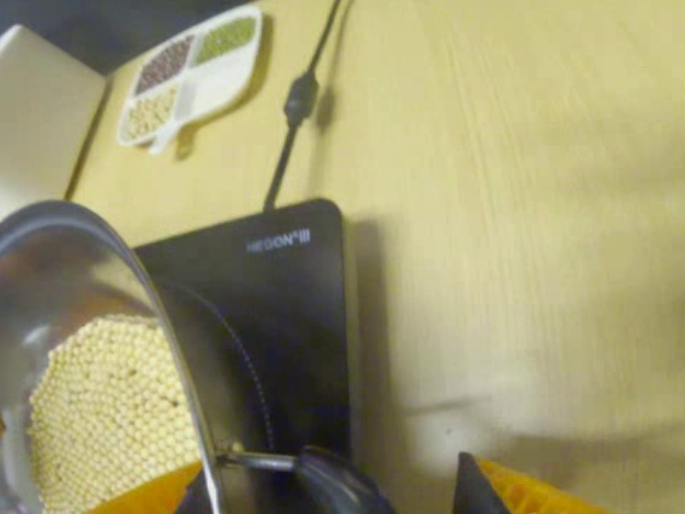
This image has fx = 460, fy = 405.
(1) i need the depth for the worktop located at (x=643, y=184)
In cm, please. Number only.
Solution: 14.3
(2) For the log: distance between the worktop located at (x=643, y=184) and the surface at (x=182, y=105) in cm? Number only.
Solution: 26.0
(3) What's the camera depth reading for the surface at (x=589, y=381) in cm? Number only.
Solution: 13.2
(4) The surface at (x=182, y=105) vs the surface at (x=463, y=362), which is nearer the lens?
Solution: surface at (x=463, y=362)
